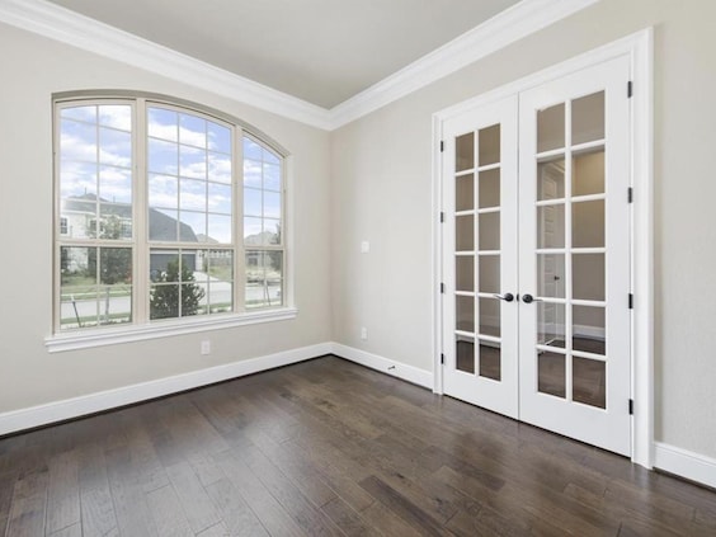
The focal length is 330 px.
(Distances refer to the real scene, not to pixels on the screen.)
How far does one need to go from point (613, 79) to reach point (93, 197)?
12.5 feet

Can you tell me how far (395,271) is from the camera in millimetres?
3439

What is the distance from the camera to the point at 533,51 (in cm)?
246

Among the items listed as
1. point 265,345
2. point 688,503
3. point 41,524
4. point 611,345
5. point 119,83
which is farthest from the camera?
point 265,345

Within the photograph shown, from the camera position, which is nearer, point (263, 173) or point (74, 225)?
point (74, 225)

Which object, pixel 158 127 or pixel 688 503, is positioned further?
pixel 158 127

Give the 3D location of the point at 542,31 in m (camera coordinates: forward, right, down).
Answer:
(2.41, 1.29, -1.67)

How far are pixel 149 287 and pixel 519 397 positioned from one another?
3190 millimetres

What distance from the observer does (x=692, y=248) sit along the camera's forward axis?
6.24ft

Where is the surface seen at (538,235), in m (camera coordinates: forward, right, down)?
(2.51, 1.32, -0.24)

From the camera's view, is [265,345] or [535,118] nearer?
[535,118]

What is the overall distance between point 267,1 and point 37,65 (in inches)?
67.9

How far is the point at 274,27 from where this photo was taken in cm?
253

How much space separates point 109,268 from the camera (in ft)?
8.76

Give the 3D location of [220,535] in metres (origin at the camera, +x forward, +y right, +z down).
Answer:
(1.43, -0.61, 1.18)

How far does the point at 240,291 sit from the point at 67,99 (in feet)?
6.96

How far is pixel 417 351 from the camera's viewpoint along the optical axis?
3.24 metres

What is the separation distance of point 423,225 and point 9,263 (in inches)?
127

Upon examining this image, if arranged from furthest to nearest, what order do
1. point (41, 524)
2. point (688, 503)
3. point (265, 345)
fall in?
1. point (265, 345)
2. point (688, 503)
3. point (41, 524)

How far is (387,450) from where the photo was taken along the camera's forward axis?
2149 millimetres

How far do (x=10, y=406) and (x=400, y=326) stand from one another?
3.12m

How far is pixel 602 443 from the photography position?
218 centimetres

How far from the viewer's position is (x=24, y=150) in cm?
223
